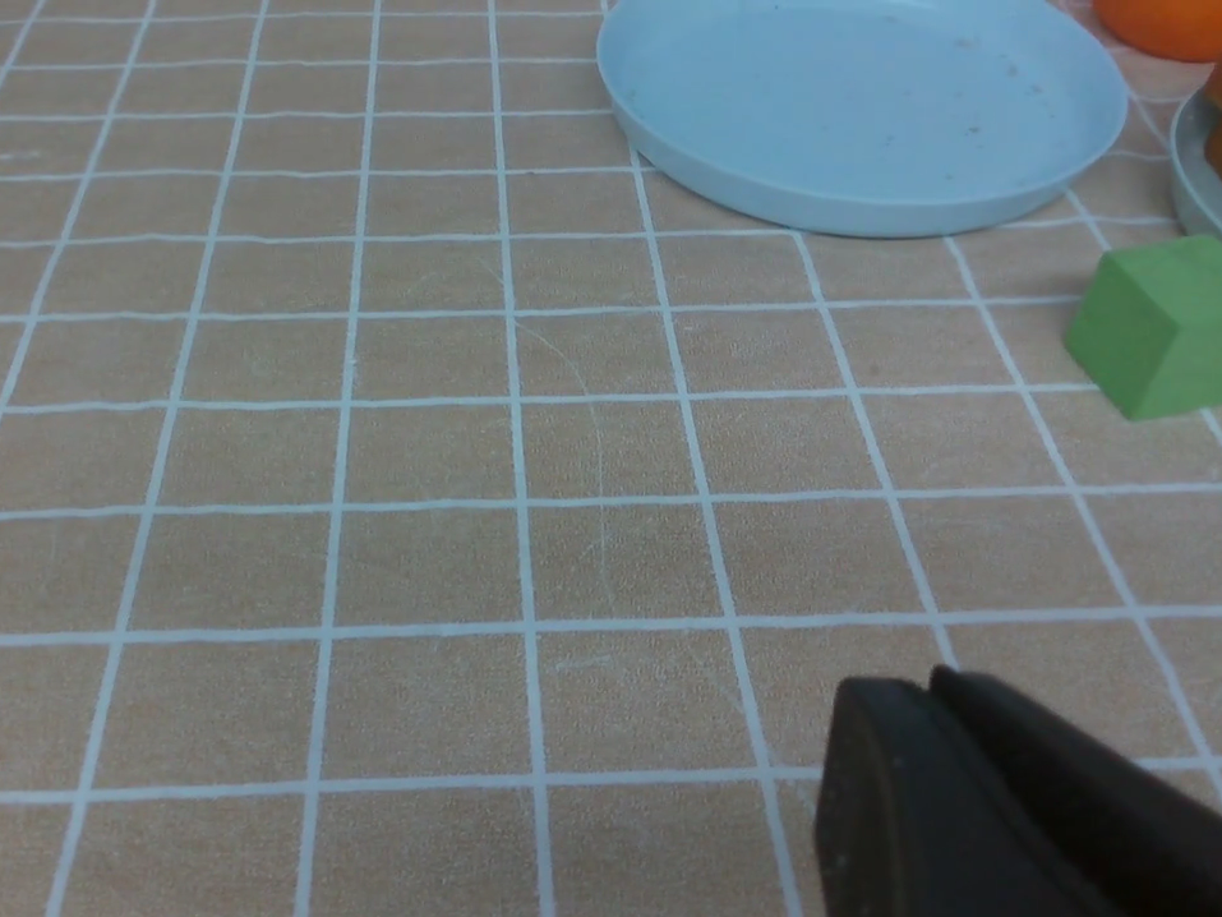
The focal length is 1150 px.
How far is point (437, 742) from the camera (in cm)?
24.8
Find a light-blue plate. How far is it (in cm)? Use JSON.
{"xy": [862, 116], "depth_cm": 44.1}
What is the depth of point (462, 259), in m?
0.380
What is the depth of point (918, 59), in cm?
46.1
